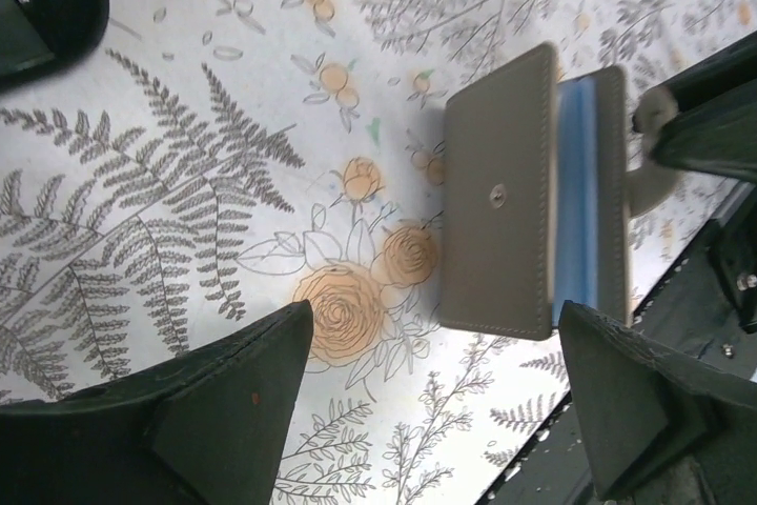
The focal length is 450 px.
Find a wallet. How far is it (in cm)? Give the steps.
Position in the image: (533, 197)
Edge pixels: (534, 48), (534, 339)
Size in the image = 339 − 48 = 291 px
Actual size ≈ 10.5 cm
Distance = focal length × actual size ÷ size in the image = 450 × 10.5 ÷ 291 = 16.2 cm
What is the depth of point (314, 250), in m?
0.18
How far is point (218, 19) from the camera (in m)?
0.17
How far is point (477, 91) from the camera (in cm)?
19.2
